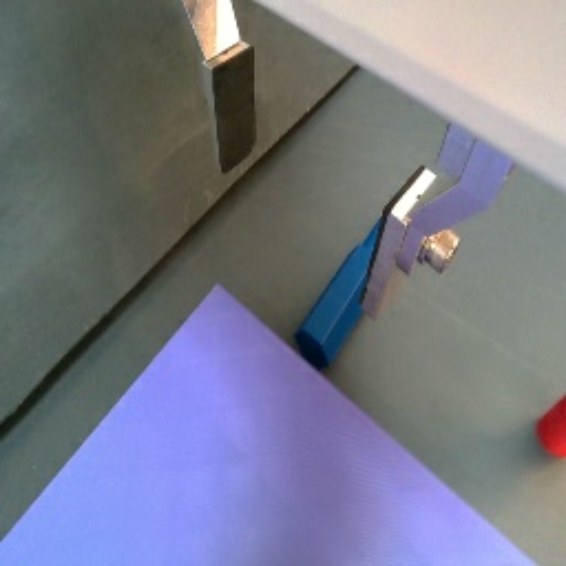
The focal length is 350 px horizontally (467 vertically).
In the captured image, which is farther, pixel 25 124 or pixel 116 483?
pixel 25 124

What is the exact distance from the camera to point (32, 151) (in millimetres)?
181

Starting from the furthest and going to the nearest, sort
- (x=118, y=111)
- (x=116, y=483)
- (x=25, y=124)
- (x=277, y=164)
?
(x=277, y=164) → (x=118, y=111) → (x=25, y=124) → (x=116, y=483)

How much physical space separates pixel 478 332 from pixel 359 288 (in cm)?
7.0

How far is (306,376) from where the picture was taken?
122 millimetres

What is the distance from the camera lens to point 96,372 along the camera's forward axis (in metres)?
0.190

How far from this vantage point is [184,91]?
0.751ft

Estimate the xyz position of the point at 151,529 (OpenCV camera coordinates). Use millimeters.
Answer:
(-37, 54, 101)

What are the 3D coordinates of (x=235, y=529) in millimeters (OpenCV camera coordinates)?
(-12, 53, 100)

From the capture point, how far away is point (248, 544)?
9.8cm

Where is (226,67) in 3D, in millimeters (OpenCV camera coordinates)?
(-16, -52, 109)

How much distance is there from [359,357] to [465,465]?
0.061 meters

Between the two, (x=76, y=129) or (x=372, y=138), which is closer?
(x=76, y=129)

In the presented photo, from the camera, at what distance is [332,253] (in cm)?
22.2

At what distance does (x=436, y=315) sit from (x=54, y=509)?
187mm

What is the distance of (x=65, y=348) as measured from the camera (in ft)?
0.608

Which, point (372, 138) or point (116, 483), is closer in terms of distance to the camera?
point (116, 483)

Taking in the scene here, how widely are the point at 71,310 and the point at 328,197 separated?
6.72 inches

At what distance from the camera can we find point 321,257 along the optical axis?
0.221 metres

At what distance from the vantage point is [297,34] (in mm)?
285

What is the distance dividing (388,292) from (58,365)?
0.179m

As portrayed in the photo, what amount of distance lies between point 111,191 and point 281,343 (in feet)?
0.444

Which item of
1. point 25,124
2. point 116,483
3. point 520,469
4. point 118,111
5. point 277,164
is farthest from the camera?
point 277,164
